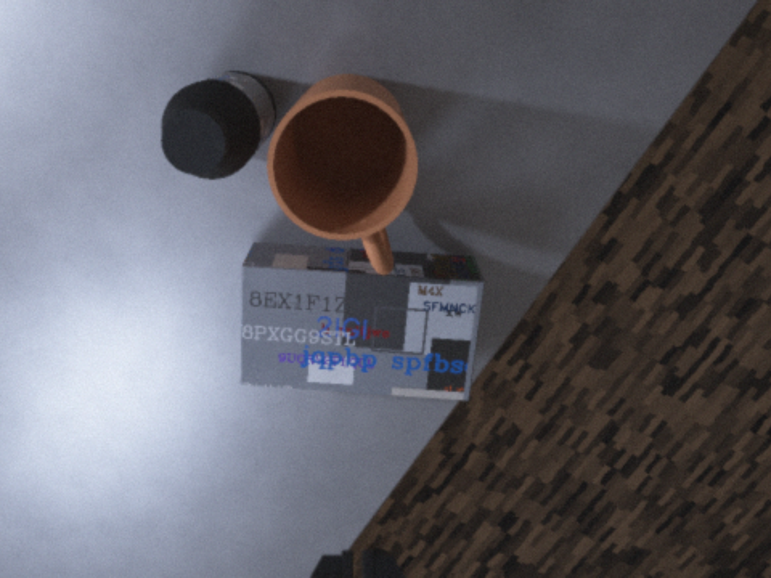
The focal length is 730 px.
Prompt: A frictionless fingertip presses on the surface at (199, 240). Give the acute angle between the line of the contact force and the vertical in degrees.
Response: 0 degrees

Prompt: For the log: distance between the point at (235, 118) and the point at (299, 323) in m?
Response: 0.142 m

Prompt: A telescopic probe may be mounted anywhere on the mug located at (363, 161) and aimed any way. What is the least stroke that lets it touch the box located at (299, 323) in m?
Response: 0.007 m

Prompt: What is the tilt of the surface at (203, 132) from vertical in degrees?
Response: 90 degrees

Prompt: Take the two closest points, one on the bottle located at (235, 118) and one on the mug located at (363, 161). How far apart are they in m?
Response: 0.009 m

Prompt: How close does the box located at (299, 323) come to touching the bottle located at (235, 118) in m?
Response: 0.060 m

